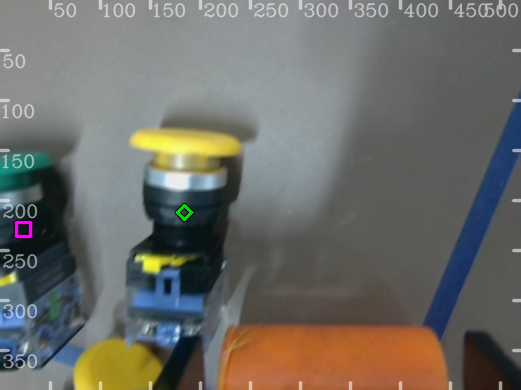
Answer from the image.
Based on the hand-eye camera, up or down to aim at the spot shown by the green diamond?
up
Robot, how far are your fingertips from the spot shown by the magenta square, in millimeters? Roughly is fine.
120 mm
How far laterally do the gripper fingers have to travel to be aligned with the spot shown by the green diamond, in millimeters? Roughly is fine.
51 mm to the left
